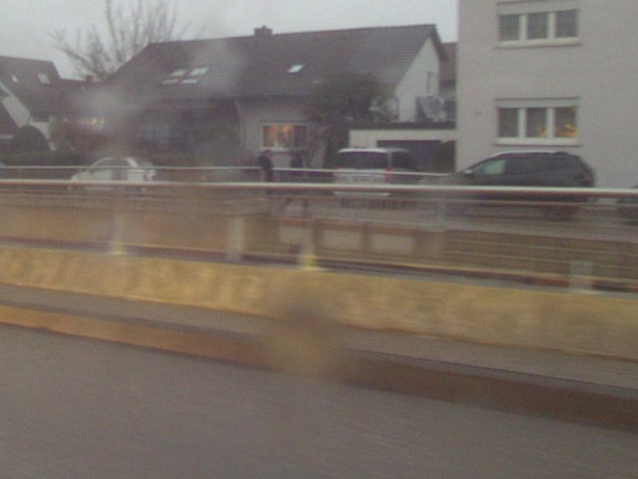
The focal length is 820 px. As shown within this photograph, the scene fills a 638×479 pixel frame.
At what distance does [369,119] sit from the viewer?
34641mm

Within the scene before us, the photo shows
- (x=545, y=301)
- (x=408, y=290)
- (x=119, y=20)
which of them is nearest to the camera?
(x=545, y=301)

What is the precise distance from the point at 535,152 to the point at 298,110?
62.2 feet

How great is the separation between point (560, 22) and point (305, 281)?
13.0 metres

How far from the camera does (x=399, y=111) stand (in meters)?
38.5

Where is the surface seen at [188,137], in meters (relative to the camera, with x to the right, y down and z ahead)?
(-6.96, -5.28, 43.59)

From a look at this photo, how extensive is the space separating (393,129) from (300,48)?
13276mm

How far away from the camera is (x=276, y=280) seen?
16374 millimetres

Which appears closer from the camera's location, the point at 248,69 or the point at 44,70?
the point at 248,69

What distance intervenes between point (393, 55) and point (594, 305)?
90.7 feet

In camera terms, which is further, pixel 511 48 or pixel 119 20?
pixel 511 48

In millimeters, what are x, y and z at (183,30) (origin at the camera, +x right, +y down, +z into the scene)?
(-3280, -4983, 19667)

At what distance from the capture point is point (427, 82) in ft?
138

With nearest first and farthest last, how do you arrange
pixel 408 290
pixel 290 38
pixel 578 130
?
1. pixel 408 290
2. pixel 578 130
3. pixel 290 38

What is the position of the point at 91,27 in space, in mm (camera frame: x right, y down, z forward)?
(-5545, -5006, 19252)

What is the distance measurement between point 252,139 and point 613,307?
2809cm

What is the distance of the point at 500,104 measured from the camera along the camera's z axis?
25.2 meters

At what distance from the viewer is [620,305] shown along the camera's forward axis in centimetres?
1372

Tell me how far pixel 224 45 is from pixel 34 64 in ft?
118

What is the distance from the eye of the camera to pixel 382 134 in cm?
3152

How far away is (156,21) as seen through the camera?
69.6 ft

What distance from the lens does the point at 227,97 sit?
3974cm

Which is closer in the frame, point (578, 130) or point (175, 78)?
point (175, 78)
